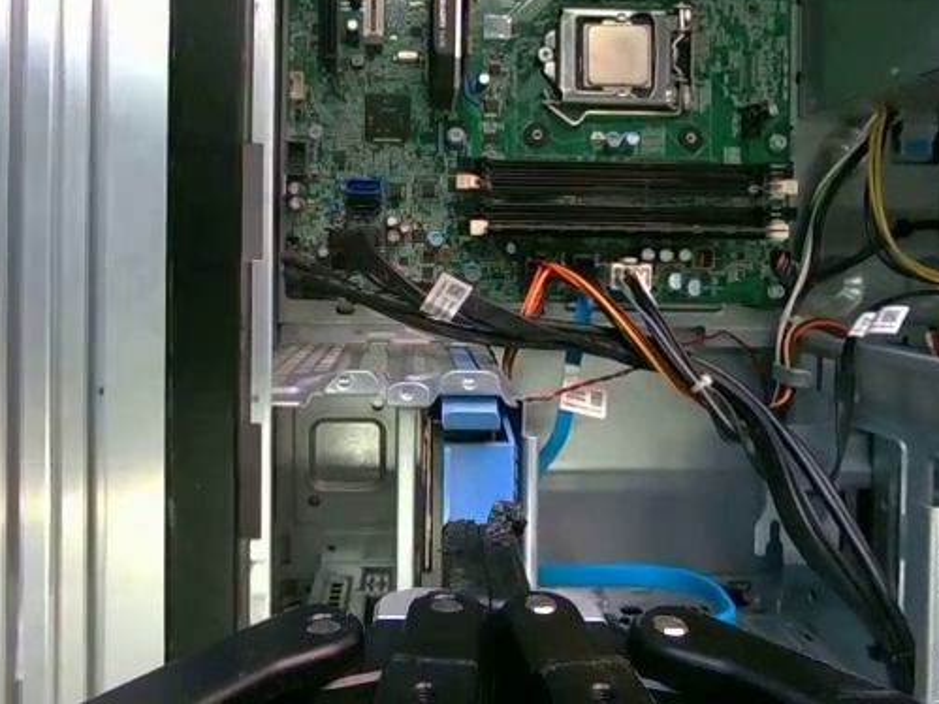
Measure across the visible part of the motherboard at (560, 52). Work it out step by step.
Physical size ≈ 24.2 cm
Opposite edges: (289, 47), (791, 57)
Size in the image = √((791 - 289)² + (57 - 47)²) = 502 px
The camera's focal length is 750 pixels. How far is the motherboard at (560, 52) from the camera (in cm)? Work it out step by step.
Depth = focal length · physical size / size in the image = 750 · 24.2 / 502 = 36.2 cm
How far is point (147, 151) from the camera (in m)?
0.367
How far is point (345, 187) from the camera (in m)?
0.345
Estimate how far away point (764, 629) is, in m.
0.345
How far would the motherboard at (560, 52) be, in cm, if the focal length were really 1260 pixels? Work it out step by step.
Depth = focal length · physical size / size in the image = 1260 · 24.2 / 502 = 60.7 cm
